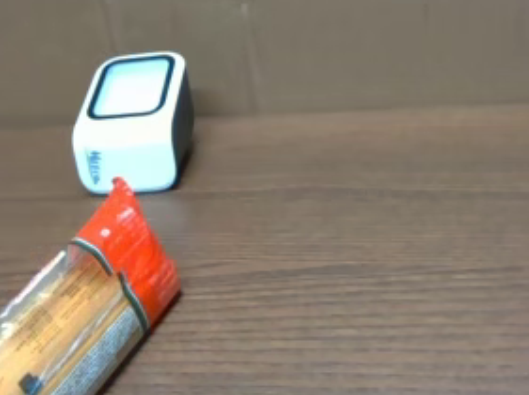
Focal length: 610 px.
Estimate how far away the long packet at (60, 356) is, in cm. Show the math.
Actual span ≈ 6.3 cm
Edge pixels: (4, 309), (98, 388)
Span in pixels = √((98 − 4)² + (388 − 309)²) = 123 px
Depth = focal length × actual span ÷ span in pixels = 610 × 6.3 ÷ 123 = 31.2 cm
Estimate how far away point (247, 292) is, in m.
0.398
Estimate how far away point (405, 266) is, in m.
0.400
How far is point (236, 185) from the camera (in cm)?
53.0
